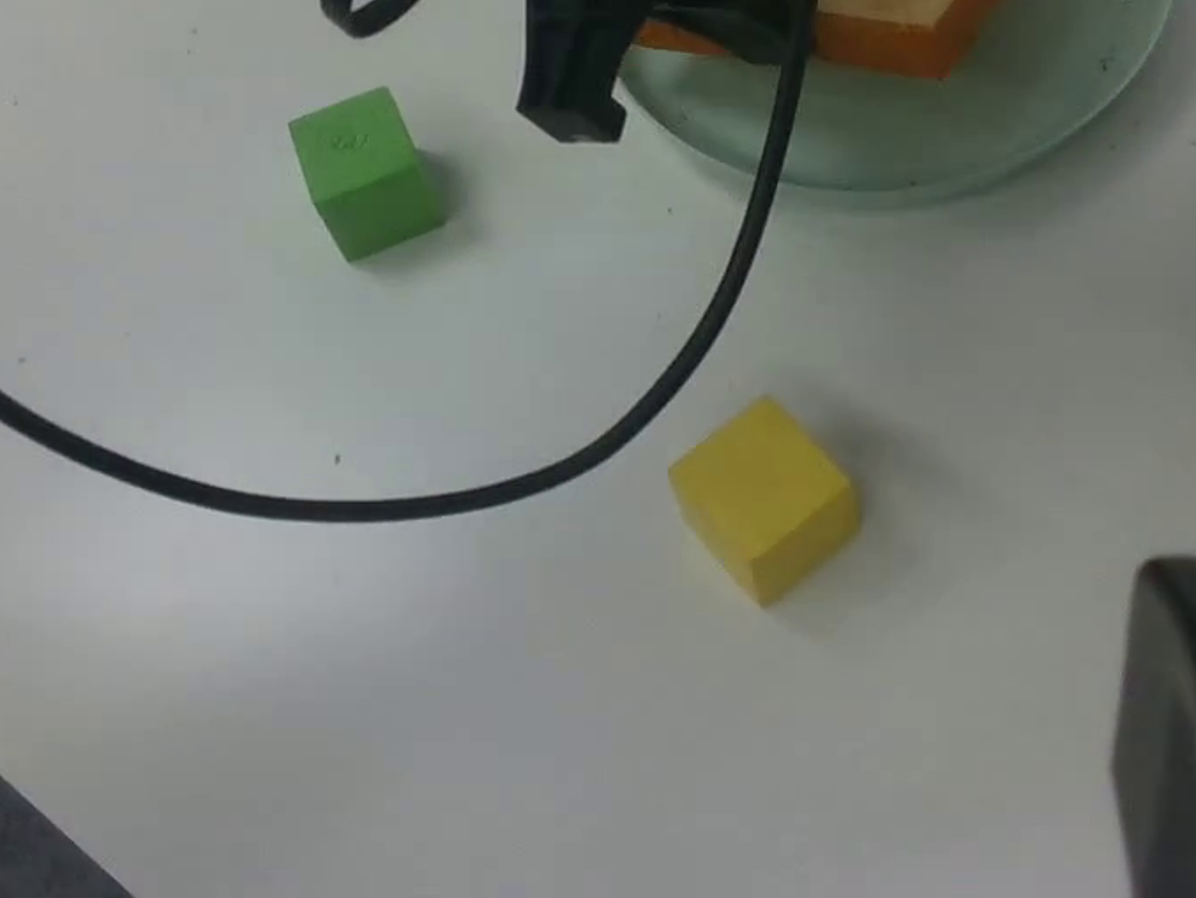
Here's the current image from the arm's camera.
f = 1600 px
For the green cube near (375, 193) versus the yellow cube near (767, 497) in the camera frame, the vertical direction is up.
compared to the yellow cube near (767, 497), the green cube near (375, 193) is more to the left in this shot.
